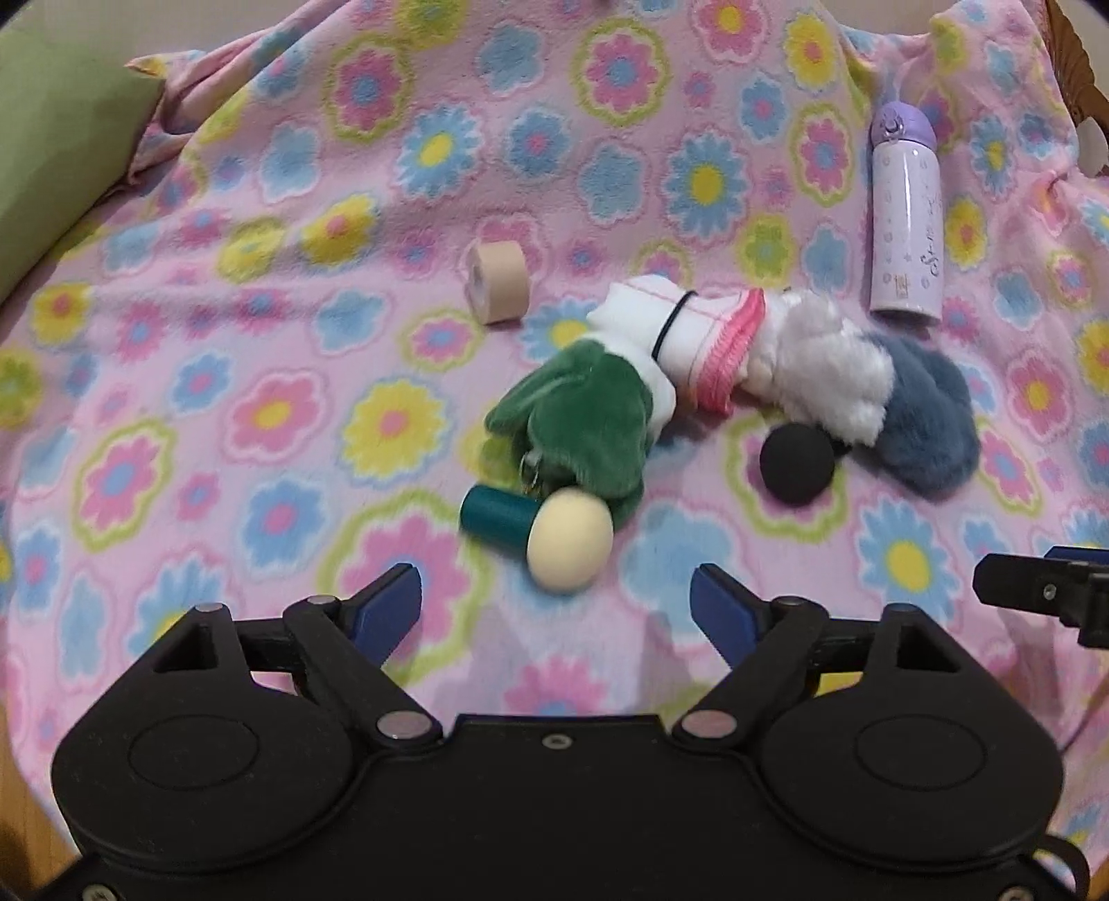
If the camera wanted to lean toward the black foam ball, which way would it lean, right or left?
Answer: right
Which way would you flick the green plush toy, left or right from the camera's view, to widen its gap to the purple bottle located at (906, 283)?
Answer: left
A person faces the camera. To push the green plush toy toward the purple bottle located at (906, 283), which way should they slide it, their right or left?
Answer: left
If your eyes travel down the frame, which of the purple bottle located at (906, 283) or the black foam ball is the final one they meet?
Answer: the black foam ball
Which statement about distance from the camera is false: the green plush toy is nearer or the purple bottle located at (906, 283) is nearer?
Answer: the purple bottle is nearer
